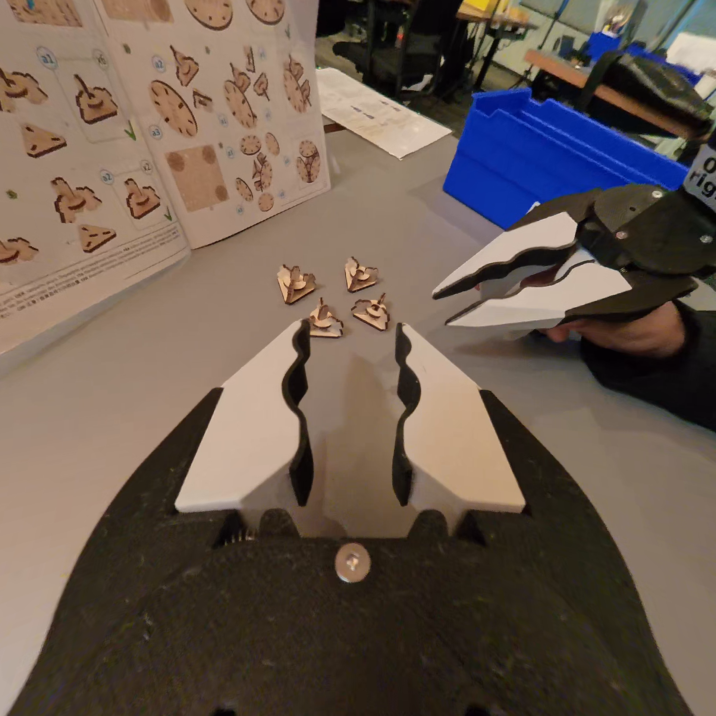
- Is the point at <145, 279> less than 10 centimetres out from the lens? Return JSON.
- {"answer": false}
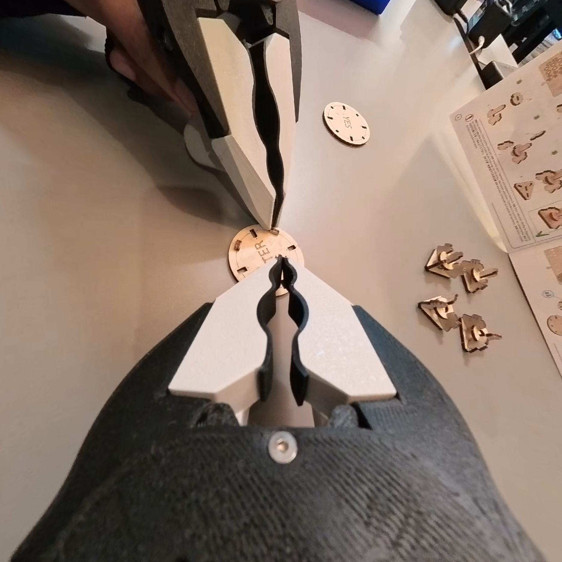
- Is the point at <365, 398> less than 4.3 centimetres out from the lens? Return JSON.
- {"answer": false}
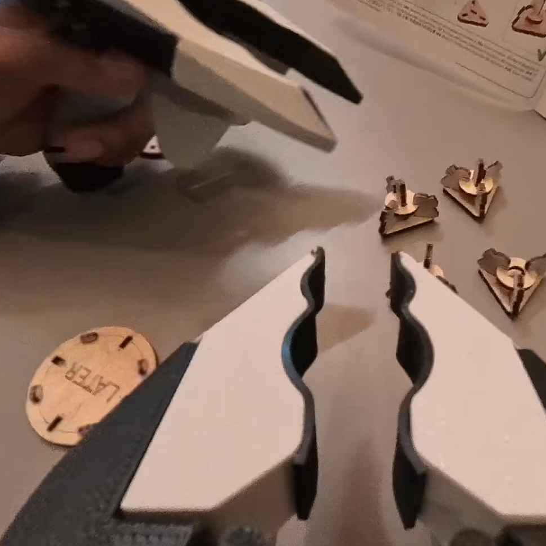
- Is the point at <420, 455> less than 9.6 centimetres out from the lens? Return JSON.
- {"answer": true}
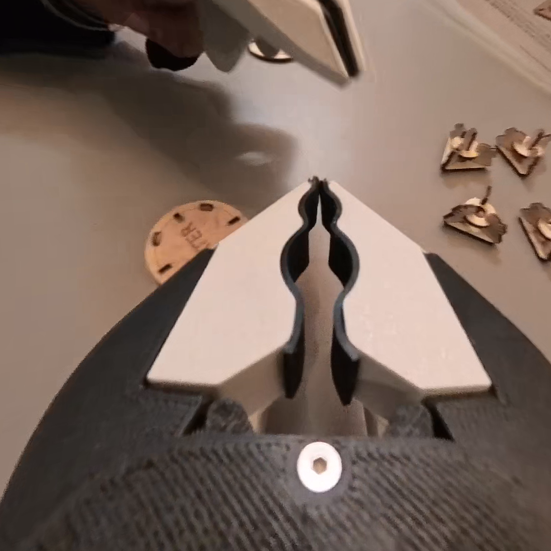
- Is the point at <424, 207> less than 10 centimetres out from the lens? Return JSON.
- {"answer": false}
